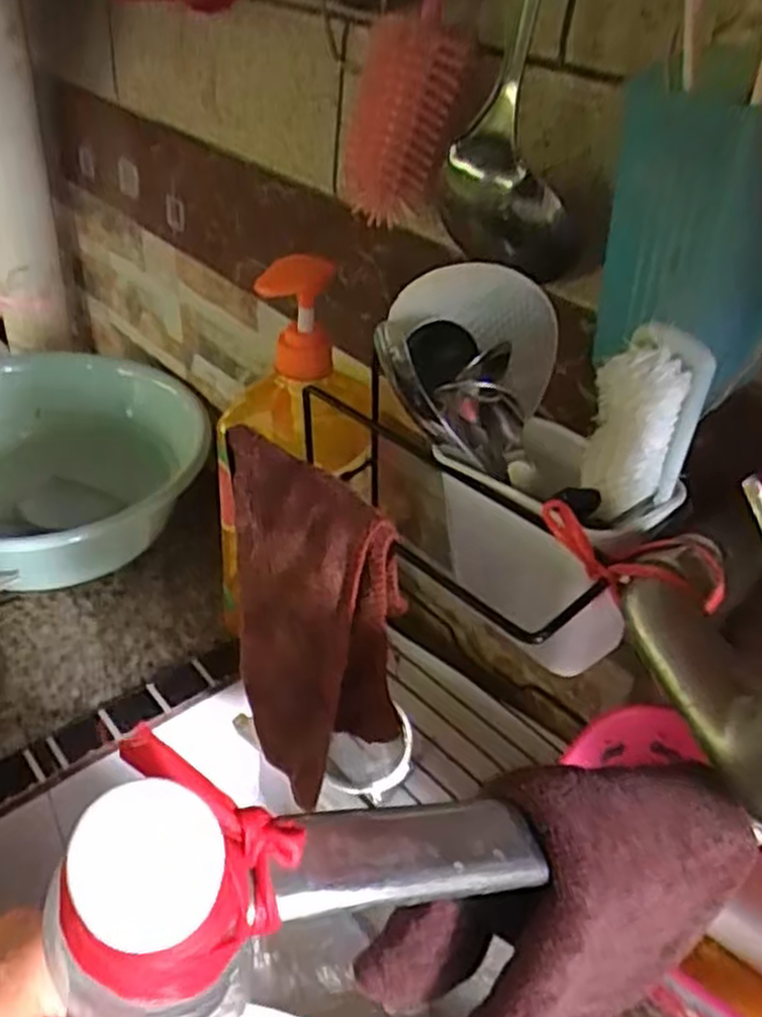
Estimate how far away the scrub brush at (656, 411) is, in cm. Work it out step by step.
Opposite edges: (669, 325), (607, 524)
Real size across the view ~ 8.3 cm
Apparent size = sqrt((669 - 607)**2 + (524 - 325)**2) = 208 px
Focal length ~ 800 px
Distance = focal length * real size / apparent size = 800 * 8.3 / 208 = 31.9 cm
